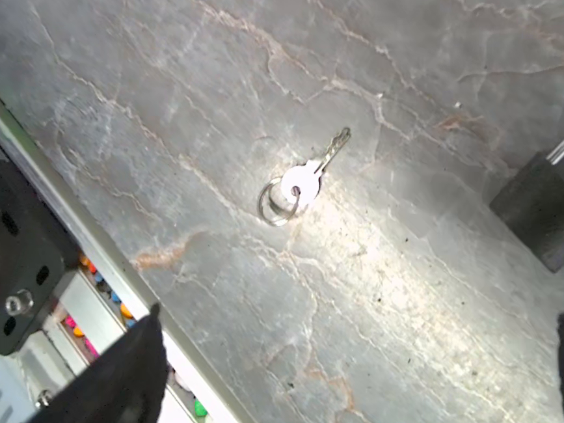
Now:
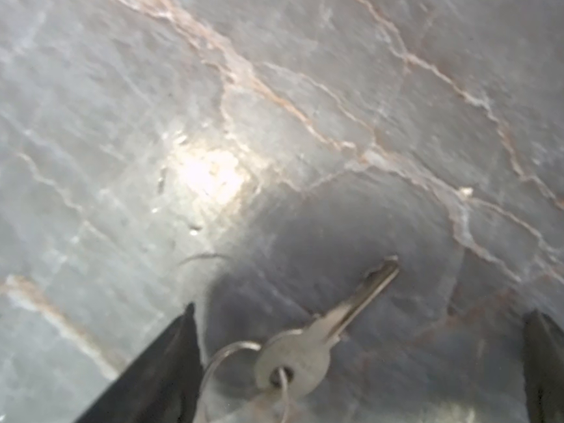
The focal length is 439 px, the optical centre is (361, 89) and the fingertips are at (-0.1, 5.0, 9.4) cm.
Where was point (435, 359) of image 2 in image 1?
[370, 183]
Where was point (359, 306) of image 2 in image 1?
[330, 156]
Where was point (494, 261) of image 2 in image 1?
[395, 130]
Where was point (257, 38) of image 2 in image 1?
[282, 33]
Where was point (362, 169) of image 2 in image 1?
[331, 89]
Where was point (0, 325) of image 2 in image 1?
[176, 178]
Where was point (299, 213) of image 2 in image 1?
[303, 113]
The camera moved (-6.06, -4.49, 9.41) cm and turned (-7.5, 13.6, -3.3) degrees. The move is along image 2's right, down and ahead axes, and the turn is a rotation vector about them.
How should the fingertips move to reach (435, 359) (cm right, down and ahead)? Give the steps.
Match in image 1: (370, 183)
Lens distortion: small
Corrected for the turn = (370, 183) rotated by (7.5, -13.6, 3.3) degrees = (261, 123)
Disparity in y = 123 - 359 = -236 px
Pixels from centre = 123 - 89 = 34 px
Depth = (focal length × move down - pixels from centre × move ahead) / disparity = (439 × (-4.49) - 34 × 9.41) / (-236) = (-1971.11 - 319.94) / (-236) = -2291.05 / (-236) = 9.7 cm
Right of the camera ≈ 1.6 cm
Down from the camera ≈ 5.6 cm
From the fingertips = (right, down, depth) - fingertips = (1.6, 5.6, 9.7) - (-0.1, 5.0, 9.4) = (1.7, 0.6, 0.3) cm
Between the fingers? yes
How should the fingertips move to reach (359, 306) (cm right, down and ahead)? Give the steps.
Match in image 1: (330, 156)
Lens distortion: small
Corrected for the turn = (330, 156) rotated by (7.5, -13.6, 3.3) degrees = (220, 95)
Disparity in y = 95 - 306 = -211 px
Pixels from centre = 95 - 89 = 6 px
Depth = (focal length × move down - pixels from centre × move ahead) / disparity = (439 × (-4.49) - 6 × 9.41) / (-211) = (-1971.11 - 56.46) / (-211) = -2027.57 / (-211) = 9.6 cm
Right of the camera ≈ 0.0 cm
Down from the camera ≈ 4.5 cm
From the fingertips = (right, down, depth) - fingertips = (0.0, 4.5, 9.6) - (-0.1, 5.0, 9.4) = (0.1, -0.5, 0.2) cm
Between the fingers? yes
